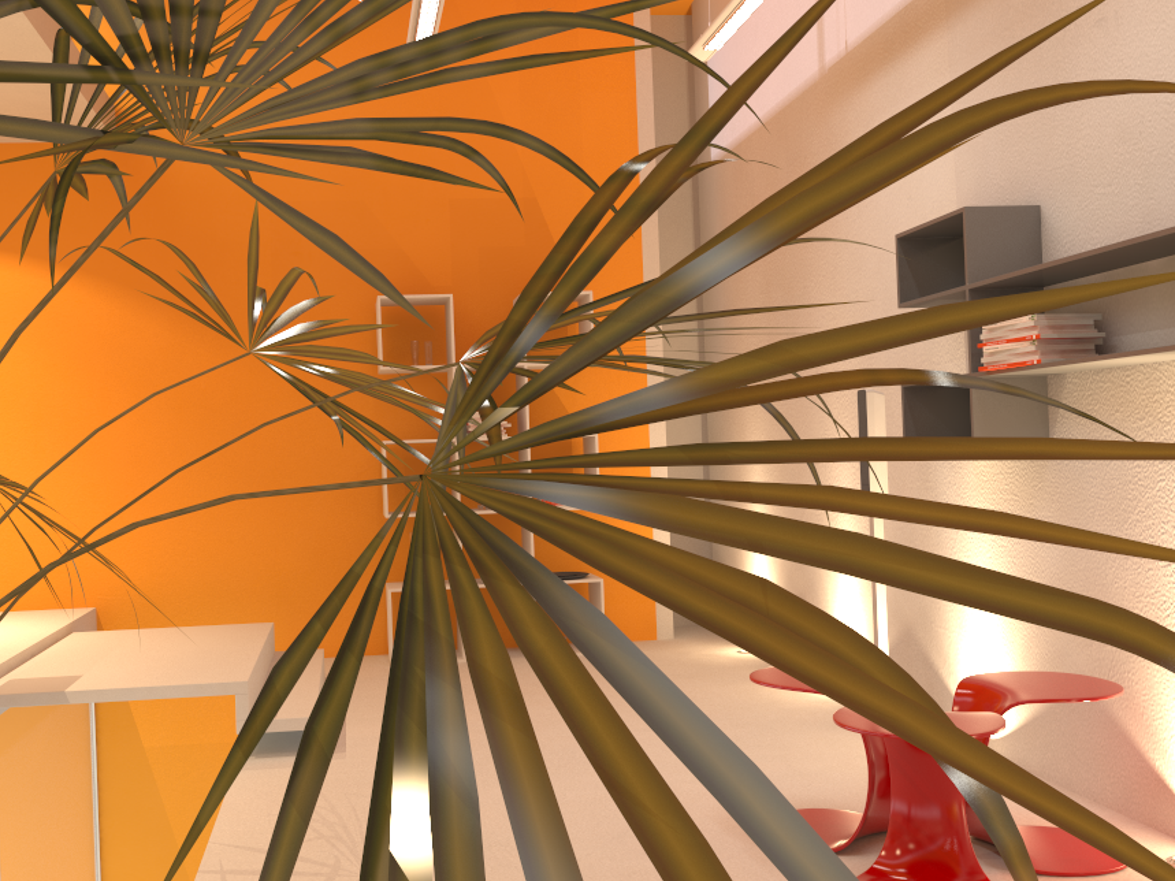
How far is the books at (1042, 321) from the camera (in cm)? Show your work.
Edge pixels: (985, 326), (1102, 318)
Actual size ≈ 34.9 cm
Apparent size = √((1102 - 985)² + (326 - 318)²) = 117 px
Focal length ≈ 1210 px
Distance = focal length · actual size / apparent size = 1210 · 34.9 / 117 = 360.9 cm
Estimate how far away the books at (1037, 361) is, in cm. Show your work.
Edge pixels: (978, 369), (1095, 354)
Actual size ≈ 35.1 cm
Apparent size = √((1095 - 978)² + (369 - 354)²) = 118 px
Distance = focal length · actual size / apparent size = 1210 · 35.1 / 118 = 359.9 cm
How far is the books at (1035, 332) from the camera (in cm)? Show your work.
Edge pixels: (980, 335), (1099, 330)
Actual size ≈ 35.5 cm
Apparent size = √((1099 - 980)² + (335 - 330)²) = 119 px
Distance = focal length · actual size / apparent size = 1210 · 35.5 / 119 = 361.0 cm
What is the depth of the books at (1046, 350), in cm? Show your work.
Edge pixels: (982, 354), (1094, 344)
Actual size ≈ 33.5 cm
Apparent size = √((1094 - 982)² + (354 - 344)²) = 112 px
Distance = focal length · actual size / apparent size = 1210 · 33.5 / 112 = 361.9 cm
